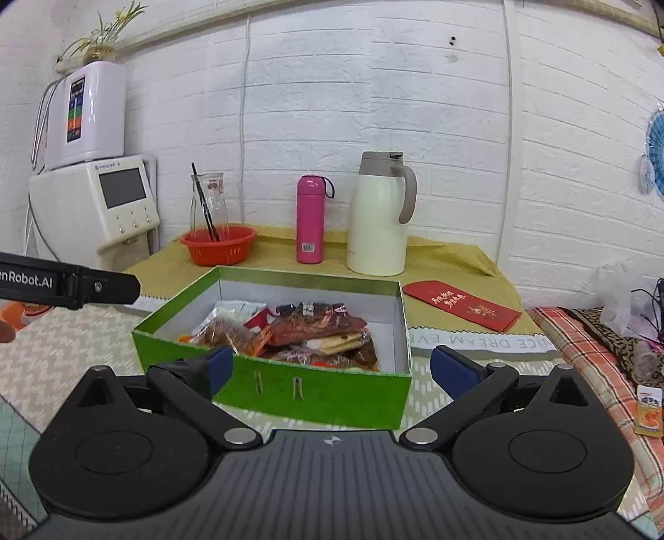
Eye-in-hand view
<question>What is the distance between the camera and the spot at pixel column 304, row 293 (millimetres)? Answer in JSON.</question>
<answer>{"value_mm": 448}</answer>
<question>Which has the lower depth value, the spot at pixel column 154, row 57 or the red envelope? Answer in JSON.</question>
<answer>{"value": "red envelope"}</answer>
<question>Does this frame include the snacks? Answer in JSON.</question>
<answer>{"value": true}</answer>
